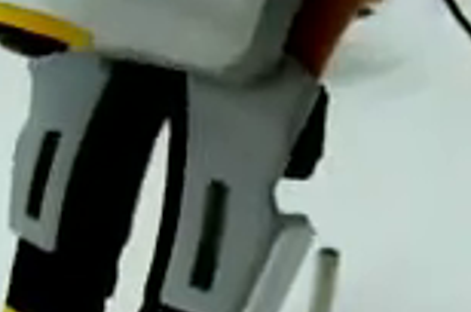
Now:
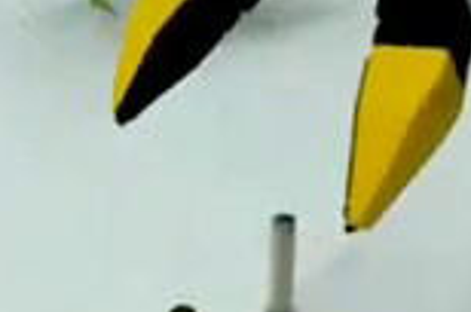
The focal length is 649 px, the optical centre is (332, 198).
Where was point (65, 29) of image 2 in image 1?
hidden
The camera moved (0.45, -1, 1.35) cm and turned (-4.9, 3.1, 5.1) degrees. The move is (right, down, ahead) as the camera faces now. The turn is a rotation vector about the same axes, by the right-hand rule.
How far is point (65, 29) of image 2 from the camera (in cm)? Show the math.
In image 1: hidden, so can't triangulate
Depth by eye: about 71.9 cm
